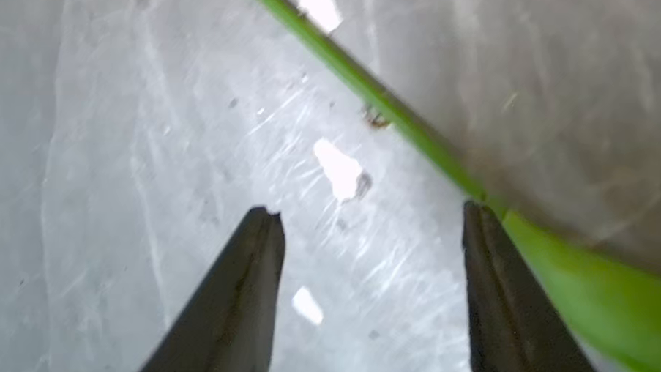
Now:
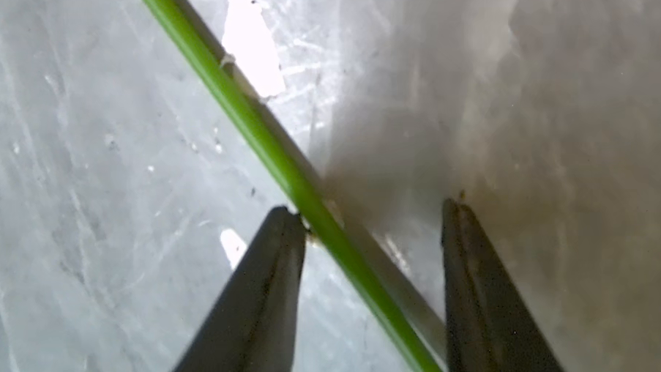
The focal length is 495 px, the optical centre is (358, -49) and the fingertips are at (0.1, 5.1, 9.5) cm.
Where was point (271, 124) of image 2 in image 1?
[338, 47]
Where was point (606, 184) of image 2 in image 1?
[555, 16]
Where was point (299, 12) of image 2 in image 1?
out of view
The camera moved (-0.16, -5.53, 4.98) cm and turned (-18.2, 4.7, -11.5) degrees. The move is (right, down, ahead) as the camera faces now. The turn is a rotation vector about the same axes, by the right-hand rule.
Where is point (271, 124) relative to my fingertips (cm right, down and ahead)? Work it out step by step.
In image 1: (338, 47)
Lens distortion: small
Corrected for the turn = (338, 47) rotated by (18.2, -4.7, 11.5) degrees = (294, -121)
Shift in y = -121 - 124 = -245 px
Pixels from centre = -121 - (-49) = -72 px
Depth = (focal length * move down - pixels from centre * move ahead) / shift = (495 * (-5.53) - (-72) * 4.98) / (-245) = (-2737.35 - (-358.56)) / (-245) = -2378.79 / (-245) = 9.7 cm
Right of the camera ~ -1.7 cm
Down from the camera ~ 3.2 cm
Offset = (right, down, depth) - fingertips = (-1.7, 3.2, 9.7) - (0.1, 5.1, 9.5) = (-1.8, -1.9, 0.2) cm
Between the fingers? maybe
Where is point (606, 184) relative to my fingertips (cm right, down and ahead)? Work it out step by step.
In image 1: (555, 16)
Lens distortion: small
Corrected for the turn = (555, 16) rotated by (18.2, -4.7, 11.5) degrees = (508, -108)
Shift in y = -108 - 184 = -292 px
Pixels from centre = -108 - (-49) = -59 px
Depth = (focal length * move down - pixels from centre * move ahead) / shift = (495 * (-5.53) - (-59) * 4.98) / (-292) = (-2737.35 - (-293.82)) / (-292) = -2443.53 / (-292) = 8.4 cm
Right of the camera ~ 4.2 cm
Down from the camera ~ 3.7 cm
Offset = (right, down, depth) - fingertips = (4.2, 3.7, 8.4) - (0.1, 5.1, 9.5) = (4.1, -1.4, -1.1) cm
Between the fingers? maybe
